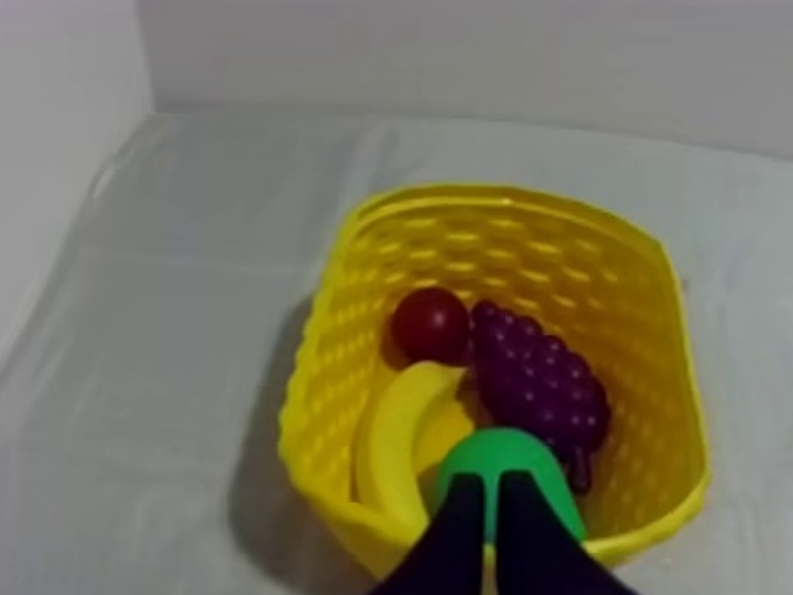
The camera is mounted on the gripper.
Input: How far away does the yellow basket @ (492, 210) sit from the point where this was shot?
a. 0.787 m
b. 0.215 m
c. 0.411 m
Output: c. 0.411 m
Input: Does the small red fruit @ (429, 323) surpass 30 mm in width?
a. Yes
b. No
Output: a. Yes
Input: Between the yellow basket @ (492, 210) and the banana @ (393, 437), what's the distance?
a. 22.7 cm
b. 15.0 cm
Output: b. 15.0 cm
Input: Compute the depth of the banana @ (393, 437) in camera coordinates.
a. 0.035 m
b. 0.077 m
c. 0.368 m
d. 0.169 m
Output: c. 0.368 m
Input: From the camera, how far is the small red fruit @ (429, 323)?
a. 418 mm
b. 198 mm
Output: a. 418 mm
